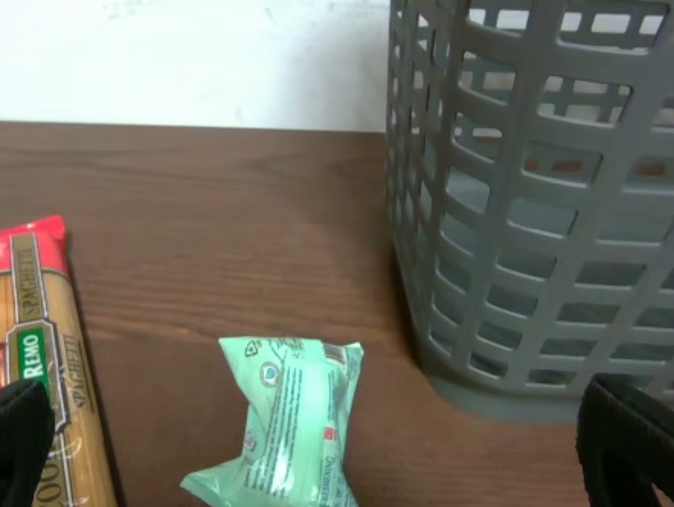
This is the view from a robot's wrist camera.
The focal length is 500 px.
* **the green packet @ x=282, y=416 offset from the gripper tips along pointing direction:** 9 centimeters
